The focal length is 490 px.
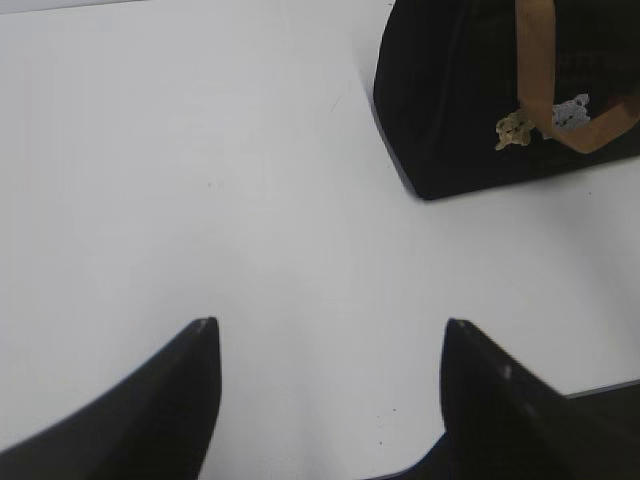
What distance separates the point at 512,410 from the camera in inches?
3.15

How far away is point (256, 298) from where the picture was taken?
34.6 centimetres

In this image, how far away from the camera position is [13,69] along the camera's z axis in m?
0.505

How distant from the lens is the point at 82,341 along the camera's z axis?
1.067 ft

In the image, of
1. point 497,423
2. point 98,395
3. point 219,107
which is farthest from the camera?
point 219,107

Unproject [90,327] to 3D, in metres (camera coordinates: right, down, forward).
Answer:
(-0.156, 0.068, 0.331)

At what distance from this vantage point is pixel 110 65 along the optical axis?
51.0 cm

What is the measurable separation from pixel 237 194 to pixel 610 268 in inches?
11.46

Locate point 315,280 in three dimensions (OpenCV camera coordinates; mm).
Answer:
(-5, 40, 356)

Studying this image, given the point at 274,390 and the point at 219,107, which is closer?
the point at 274,390

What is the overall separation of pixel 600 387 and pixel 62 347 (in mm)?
346

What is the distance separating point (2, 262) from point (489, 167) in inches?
14.64

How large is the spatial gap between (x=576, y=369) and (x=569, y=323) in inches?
1.28

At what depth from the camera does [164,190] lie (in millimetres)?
407

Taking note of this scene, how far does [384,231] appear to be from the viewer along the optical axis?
0.383 m

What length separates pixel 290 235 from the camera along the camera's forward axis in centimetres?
38.0

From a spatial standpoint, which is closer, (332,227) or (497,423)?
(497,423)
